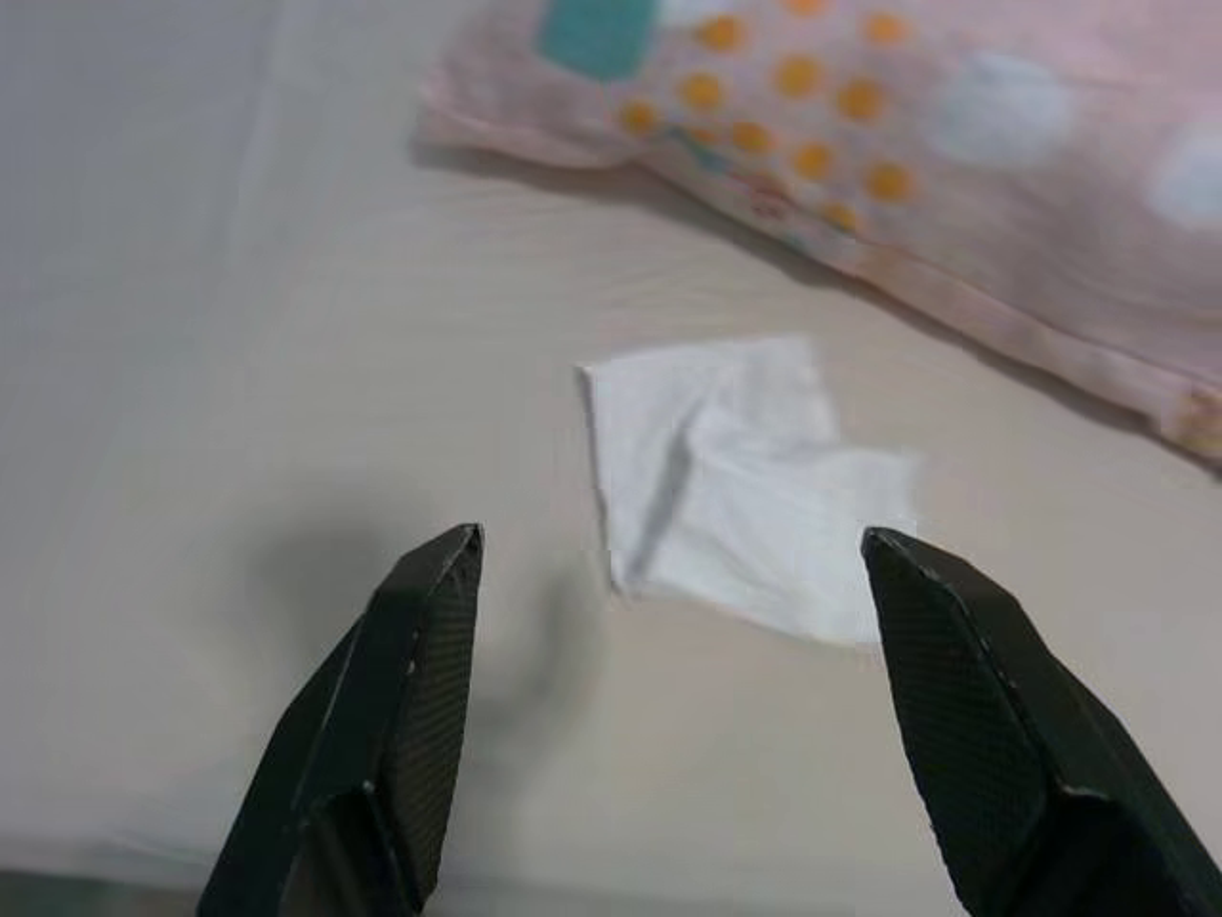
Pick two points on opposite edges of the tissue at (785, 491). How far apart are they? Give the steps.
Physical size ≈ 12.0 cm
Endpoints: (598, 491), (911, 491)
Size in pixels = 911 - 598 = 313 px
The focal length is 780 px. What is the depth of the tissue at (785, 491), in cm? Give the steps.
Depth = focal length × physical size / size in pixels = 780 × 12.0 / 313 = 29.9 cm
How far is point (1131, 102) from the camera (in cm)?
23.2
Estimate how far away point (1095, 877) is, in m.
0.066
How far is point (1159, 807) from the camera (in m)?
0.064
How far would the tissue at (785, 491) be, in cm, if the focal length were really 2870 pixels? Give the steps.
Depth = focal length × physical size / size in pixels = 2870 × 12.0 / 313 = 110.0 cm
